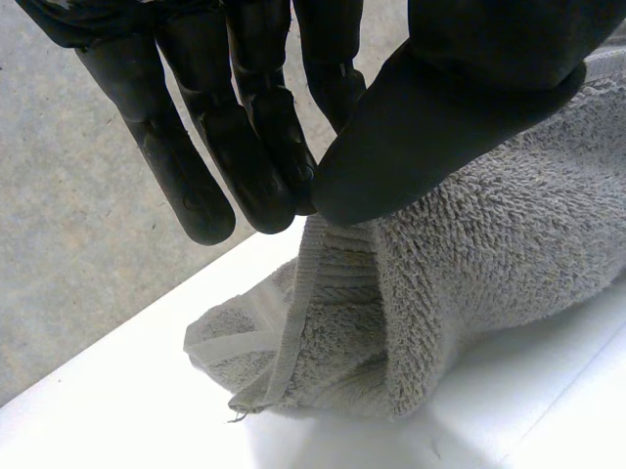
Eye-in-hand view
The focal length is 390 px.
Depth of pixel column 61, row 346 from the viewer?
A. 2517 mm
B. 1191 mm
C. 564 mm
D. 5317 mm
C. 564 mm
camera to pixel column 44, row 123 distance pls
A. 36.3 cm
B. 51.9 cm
B. 51.9 cm
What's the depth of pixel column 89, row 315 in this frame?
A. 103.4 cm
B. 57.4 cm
B. 57.4 cm
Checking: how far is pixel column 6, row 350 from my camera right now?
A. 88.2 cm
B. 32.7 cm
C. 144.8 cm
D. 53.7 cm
D. 53.7 cm
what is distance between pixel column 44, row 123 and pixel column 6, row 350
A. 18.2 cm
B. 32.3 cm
B. 32.3 cm
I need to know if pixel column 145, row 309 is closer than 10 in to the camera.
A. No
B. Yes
A. No
